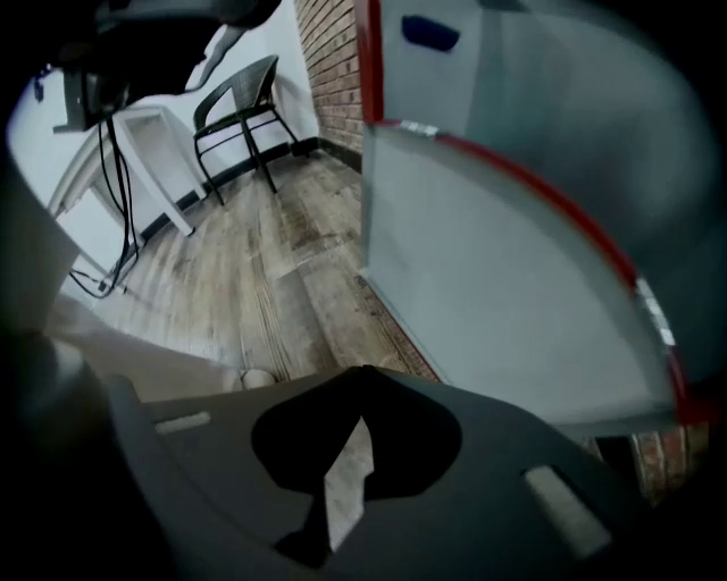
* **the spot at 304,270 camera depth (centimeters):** 44.6
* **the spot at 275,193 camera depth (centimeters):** 72.1
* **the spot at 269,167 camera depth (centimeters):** 97.5
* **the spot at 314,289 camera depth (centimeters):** 41.0
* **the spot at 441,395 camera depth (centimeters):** 6.1
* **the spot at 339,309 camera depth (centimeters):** 37.7
